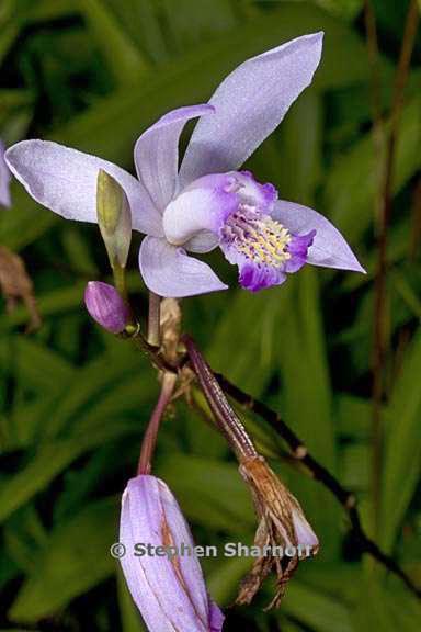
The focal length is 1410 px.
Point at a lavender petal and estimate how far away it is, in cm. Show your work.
Location: (76, 182)
Edges: (6, 154), (160, 217)
Size in the image = √((160 − 6)² + (217 − 154)²) = 166 px
True size ≈ 2.5 cm
Distance = focal length × true size / size in the image = 1410 × 2.5 / 166 = 21.2 cm
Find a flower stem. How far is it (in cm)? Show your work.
Location: (219, 405)
Edges: (183, 336), (248, 458)
Size in the image = √((248 − 183)² + (458 − 336)²) = 138 px
True size ≈ 2.0 cm
Distance = focal length × true size / size in the image = 1410 × 2.0 / 138 = 20.4 cm
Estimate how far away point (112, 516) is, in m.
0.32
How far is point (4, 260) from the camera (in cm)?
28.3
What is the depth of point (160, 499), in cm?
20.4
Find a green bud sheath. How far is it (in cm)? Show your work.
Location: (113, 218)
Edges: (104, 171), (121, 267)
Size in the image = √((121 − 104)² + (267 − 171)²) = 97 px
True size ≈ 1.4 cm
Distance = focal length × true size / size in the image = 1410 × 1.4 / 97 = 20.4 cm
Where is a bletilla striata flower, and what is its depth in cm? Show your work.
Location: (204, 184)
Edges: (40, 201), (319, 214)
Size in the image = √((319 − 40)² + (214 − 201)²) = 279 px
True size ≈ 4.2 cm
Distance = focal length × true size / size in the image = 1410 × 4.2 / 279 = 21.2 cm
